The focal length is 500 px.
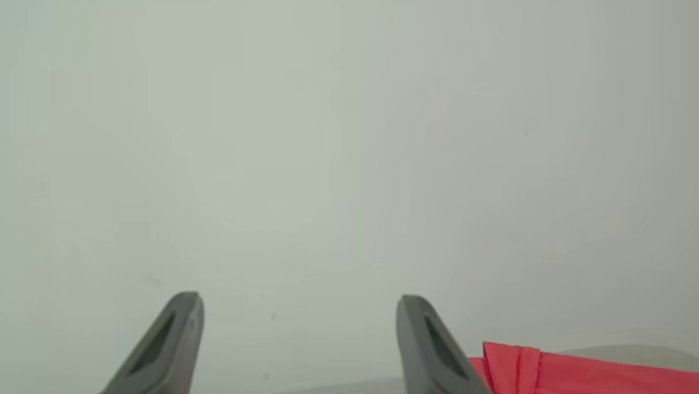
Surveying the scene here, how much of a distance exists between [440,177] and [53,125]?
1.614ft

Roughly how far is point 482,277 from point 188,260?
0.39 m

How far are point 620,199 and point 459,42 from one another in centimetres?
27.7

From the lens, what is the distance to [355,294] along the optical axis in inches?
25.81

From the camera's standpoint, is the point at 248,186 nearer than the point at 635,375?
No

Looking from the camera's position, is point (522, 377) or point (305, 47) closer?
point (522, 377)

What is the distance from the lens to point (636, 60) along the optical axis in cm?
60.1

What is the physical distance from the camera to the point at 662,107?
611mm

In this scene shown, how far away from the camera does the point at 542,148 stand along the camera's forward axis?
24.58 inches

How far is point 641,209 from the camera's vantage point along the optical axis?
0.64 meters

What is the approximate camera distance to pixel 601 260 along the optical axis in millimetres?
653

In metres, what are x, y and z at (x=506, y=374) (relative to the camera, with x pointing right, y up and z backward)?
(0.106, -0.121, -0.340)

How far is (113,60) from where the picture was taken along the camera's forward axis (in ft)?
1.95

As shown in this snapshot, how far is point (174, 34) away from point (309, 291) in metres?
0.36

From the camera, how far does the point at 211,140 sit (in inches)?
24.15

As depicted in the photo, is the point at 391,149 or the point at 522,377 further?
the point at 391,149

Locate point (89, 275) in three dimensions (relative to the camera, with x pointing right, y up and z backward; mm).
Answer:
(-352, -106, -635)

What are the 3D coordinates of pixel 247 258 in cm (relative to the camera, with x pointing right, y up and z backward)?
(-13.6, -8.1, -64.1)

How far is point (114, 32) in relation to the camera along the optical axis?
0.59m

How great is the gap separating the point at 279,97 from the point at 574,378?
0.43 metres

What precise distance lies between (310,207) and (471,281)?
0.23 metres
